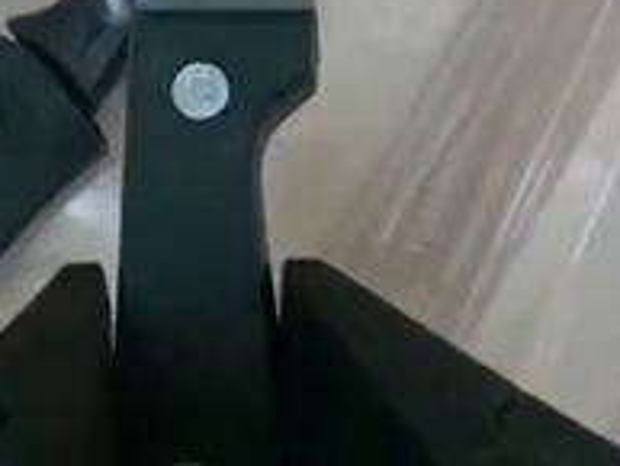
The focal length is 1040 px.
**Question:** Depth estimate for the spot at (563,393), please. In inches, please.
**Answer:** about 8.0 in

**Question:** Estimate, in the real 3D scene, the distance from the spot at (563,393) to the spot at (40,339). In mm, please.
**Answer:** about 139 mm

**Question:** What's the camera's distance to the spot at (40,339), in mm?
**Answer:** about 84 mm

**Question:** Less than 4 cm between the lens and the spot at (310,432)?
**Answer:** no

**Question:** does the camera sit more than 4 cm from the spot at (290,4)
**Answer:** yes

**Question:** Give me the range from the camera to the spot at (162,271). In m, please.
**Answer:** about 0.092 m

